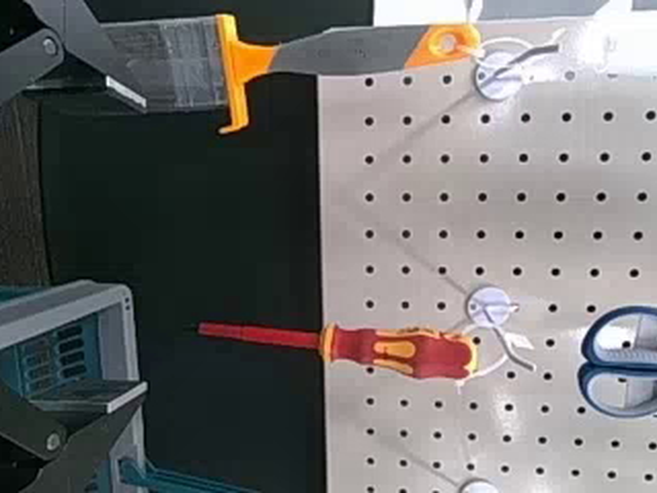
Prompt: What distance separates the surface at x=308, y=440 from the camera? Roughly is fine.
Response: The surface at x=308, y=440 lies at roughly 42 centimeters from the camera.

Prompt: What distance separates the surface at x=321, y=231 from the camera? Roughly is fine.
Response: The surface at x=321, y=231 lies at roughly 37 centimeters from the camera.

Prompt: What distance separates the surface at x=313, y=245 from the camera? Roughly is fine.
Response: The surface at x=313, y=245 lies at roughly 38 centimeters from the camera.

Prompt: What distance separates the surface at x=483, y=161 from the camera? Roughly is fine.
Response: The surface at x=483, y=161 lies at roughly 33 centimeters from the camera.

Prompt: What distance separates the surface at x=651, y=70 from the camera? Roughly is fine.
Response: The surface at x=651, y=70 lies at roughly 24 centimeters from the camera.

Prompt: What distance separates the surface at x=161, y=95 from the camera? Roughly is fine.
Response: The surface at x=161, y=95 lies at roughly 27 centimeters from the camera.

